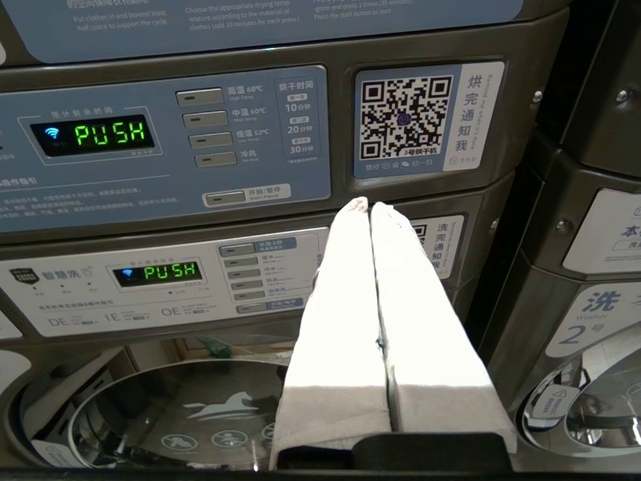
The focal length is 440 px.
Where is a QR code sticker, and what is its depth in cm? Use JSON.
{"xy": [404, 102], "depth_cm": 30.5}
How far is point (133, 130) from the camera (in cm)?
28.5
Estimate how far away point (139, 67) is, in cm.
25.7
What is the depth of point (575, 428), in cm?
78.6
